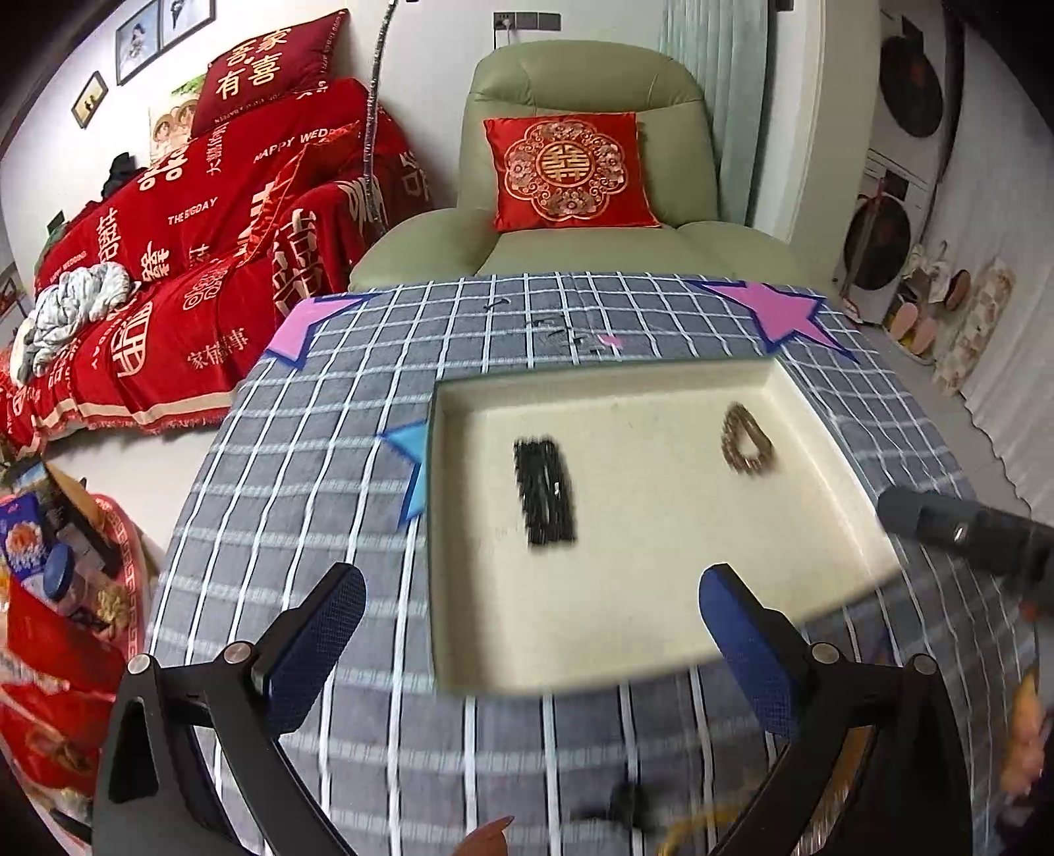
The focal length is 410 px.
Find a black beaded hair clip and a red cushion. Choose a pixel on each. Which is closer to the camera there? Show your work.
Black beaded hair clip: pixel (544, 491), depth ≈ 24.6 cm
Red cushion: pixel (567, 172), depth ≈ 81.8 cm
Comparison: 24.6 < 81.8
Closer to the camera: black beaded hair clip
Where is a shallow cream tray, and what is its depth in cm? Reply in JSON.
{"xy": [659, 626], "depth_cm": 19.6}
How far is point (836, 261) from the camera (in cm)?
97.6
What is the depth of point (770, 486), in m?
0.253
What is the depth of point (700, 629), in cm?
19.3
